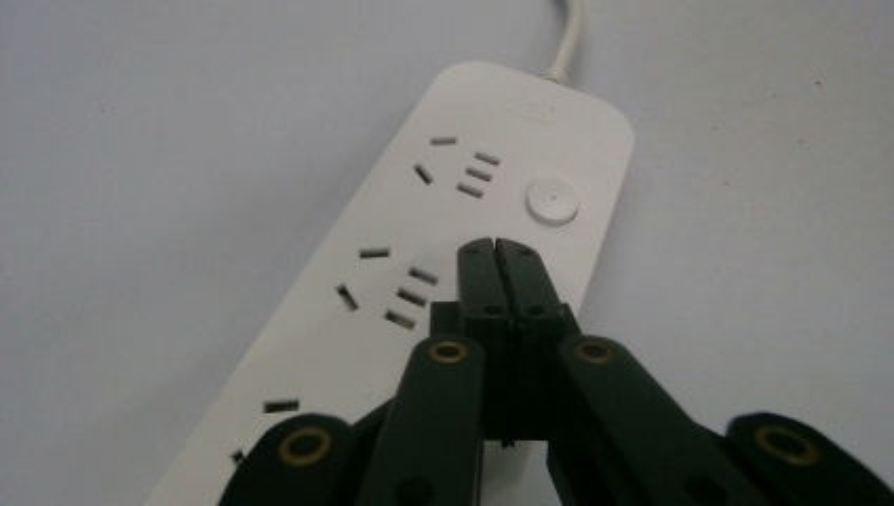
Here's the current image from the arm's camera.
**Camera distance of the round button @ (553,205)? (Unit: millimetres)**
124 millimetres.

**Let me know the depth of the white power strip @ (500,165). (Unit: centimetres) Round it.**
It's 13 centimetres away.

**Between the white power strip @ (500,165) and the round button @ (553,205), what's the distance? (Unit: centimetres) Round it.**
Somewhere around 2 centimetres.

